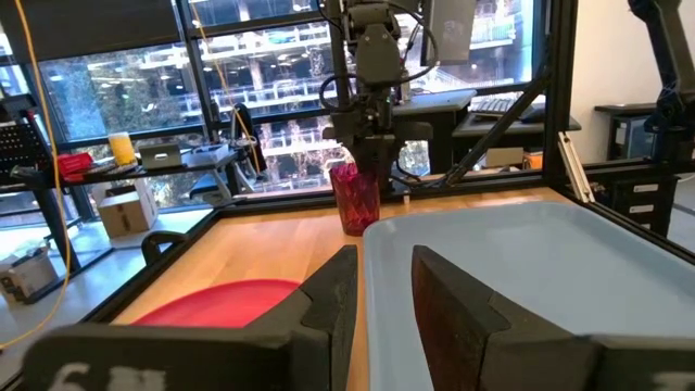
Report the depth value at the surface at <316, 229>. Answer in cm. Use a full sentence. The distance from the camera to the surface at <316, 229> comes out to 66.7 cm.
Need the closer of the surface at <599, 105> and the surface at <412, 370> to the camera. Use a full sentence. Of the surface at <599, 105> and the surface at <412, 370>, the shallower in depth is the surface at <412, 370>.
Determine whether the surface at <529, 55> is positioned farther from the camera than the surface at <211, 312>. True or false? True.
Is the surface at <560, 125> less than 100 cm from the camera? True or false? True.
